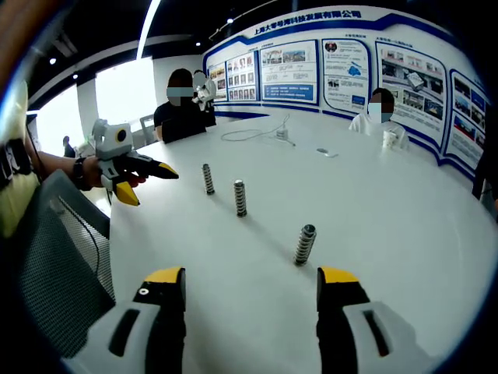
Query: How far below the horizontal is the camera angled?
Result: 32°
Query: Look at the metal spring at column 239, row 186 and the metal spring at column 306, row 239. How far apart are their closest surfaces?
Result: 4.0 inches
